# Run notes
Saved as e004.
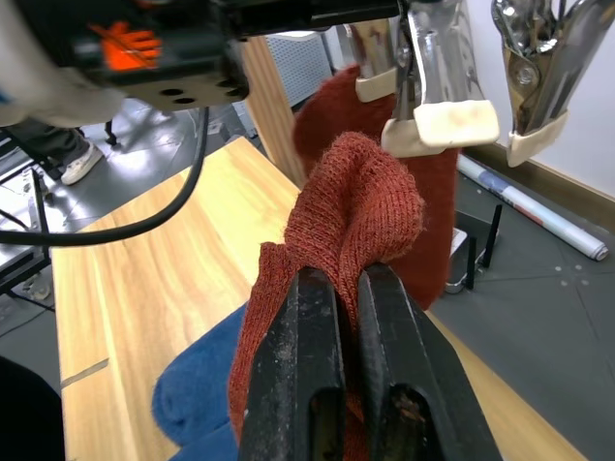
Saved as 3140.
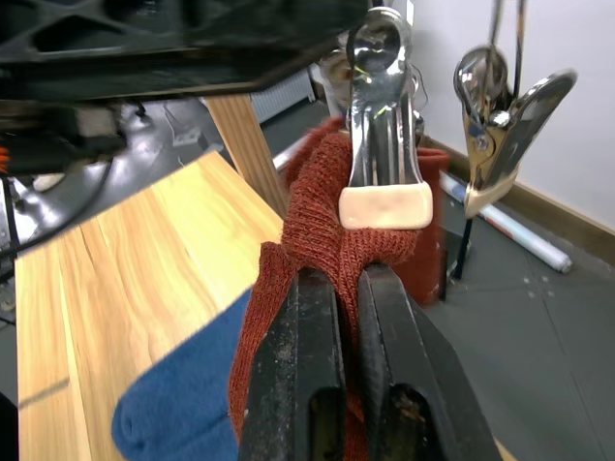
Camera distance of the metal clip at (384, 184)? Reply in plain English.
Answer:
The depth of the metal clip at (384, 184) is 3.9 inches.
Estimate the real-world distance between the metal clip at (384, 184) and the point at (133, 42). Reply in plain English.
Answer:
Straight-line distance, the metal clip at (384, 184) to the point at (133, 42): 2.6 inches.
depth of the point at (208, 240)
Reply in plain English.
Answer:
The camera sees the point at (208, 240) at a depth of 16.8 inches.
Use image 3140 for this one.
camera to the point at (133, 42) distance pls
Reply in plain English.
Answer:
The camera sees the point at (133, 42) at a depth of 2.9 inches.
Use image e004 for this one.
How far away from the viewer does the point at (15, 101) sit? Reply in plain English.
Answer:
The point at (15, 101) has a depth from the camera of 3.4 inches.
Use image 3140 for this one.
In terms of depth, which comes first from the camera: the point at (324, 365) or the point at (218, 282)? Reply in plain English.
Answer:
Of the point at (324, 365) and the point at (218, 282), nearest the camera position is the point at (324, 365).
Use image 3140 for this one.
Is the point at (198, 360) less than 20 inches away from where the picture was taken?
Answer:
Yes
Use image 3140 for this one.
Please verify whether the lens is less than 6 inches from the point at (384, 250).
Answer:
Yes
